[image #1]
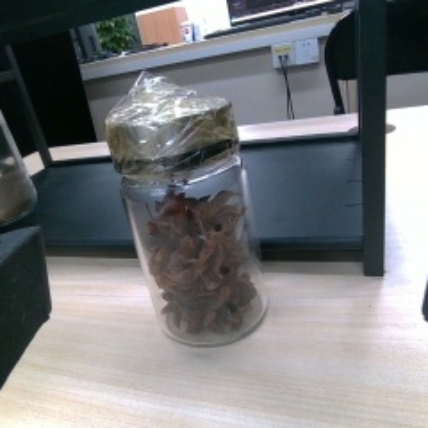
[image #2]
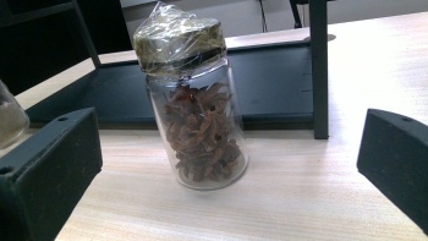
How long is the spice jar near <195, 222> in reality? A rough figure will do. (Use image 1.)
around 141 mm
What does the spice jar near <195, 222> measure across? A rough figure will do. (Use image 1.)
I'd put it at 61 mm.
